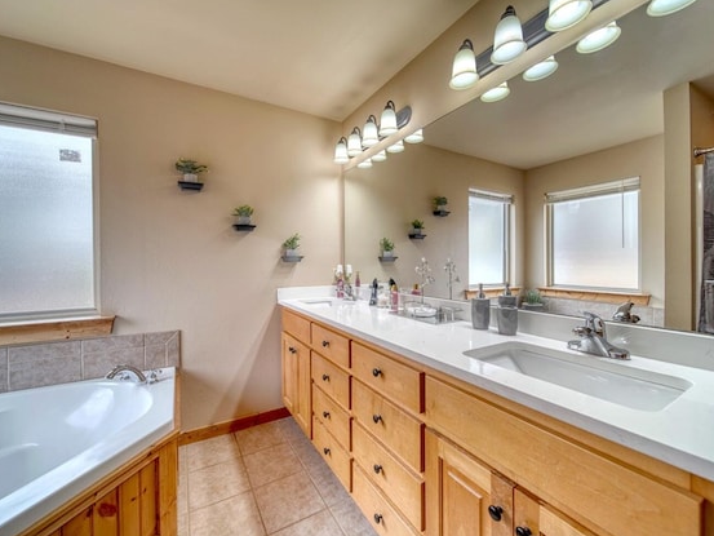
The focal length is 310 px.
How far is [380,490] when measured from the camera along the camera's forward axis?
120 cm

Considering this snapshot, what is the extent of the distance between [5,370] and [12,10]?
70.8 inches

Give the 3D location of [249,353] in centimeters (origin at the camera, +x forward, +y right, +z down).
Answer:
(222, -80, 63)

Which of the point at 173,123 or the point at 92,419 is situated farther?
the point at 173,123

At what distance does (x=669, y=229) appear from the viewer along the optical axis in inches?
37.8

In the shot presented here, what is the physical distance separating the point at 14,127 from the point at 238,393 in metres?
2.06

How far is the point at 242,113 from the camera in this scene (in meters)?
2.18

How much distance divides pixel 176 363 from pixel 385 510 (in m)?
1.54

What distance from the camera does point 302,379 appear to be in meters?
1.92

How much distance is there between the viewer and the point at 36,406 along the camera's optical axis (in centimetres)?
151

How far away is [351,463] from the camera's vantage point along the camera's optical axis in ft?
4.55

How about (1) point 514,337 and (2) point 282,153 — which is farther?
(2) point 282,153

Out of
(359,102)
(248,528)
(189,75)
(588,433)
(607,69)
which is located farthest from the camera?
(359,102)

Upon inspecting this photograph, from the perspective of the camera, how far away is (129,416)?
142cm

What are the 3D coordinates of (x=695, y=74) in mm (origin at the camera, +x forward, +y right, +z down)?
(899, 939, -541)

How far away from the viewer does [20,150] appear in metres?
1.64

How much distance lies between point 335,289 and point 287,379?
2.59 ft

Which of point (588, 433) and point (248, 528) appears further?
point (248, 528)

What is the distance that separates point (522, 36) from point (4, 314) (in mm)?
2872

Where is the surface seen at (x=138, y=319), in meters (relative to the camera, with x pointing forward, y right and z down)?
(1.85, -1.38, 0.32)

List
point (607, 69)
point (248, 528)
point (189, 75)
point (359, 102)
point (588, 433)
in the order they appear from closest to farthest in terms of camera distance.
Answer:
point (588, 433) < point (607, 69) < point (248, 528) < point (189, 75) < point (359, 102)

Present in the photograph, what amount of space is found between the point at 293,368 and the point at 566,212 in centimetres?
174

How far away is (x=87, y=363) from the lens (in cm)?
171
